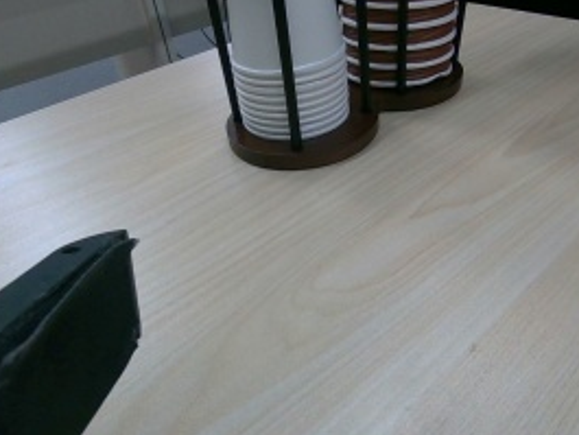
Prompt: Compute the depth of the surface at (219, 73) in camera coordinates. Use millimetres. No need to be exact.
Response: 446

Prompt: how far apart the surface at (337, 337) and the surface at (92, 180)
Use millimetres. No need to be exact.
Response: 206

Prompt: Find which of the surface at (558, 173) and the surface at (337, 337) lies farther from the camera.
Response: surface at (558, 173)

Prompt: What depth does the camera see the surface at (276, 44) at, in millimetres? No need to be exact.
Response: 267

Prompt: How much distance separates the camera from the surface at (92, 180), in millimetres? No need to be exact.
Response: 320

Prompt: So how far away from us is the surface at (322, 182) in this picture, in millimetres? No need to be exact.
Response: 286

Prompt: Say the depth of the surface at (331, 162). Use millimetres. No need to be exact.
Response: 299

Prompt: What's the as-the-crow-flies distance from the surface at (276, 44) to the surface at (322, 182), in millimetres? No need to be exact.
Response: 83

